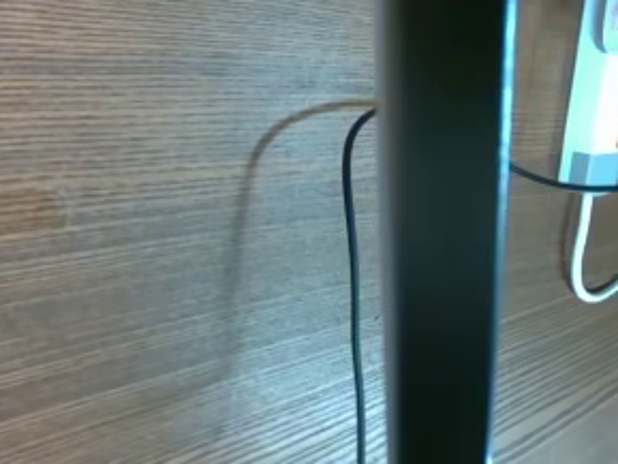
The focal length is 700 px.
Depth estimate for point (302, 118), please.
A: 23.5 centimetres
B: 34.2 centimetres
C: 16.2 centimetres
B
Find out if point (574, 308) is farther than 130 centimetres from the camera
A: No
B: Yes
A
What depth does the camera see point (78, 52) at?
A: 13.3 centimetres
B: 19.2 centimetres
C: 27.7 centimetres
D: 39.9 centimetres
C
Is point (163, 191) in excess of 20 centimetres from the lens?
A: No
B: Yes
B
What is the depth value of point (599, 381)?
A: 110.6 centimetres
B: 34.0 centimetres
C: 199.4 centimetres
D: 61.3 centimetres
D
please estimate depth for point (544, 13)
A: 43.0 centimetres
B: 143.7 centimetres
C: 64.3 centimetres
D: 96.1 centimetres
A
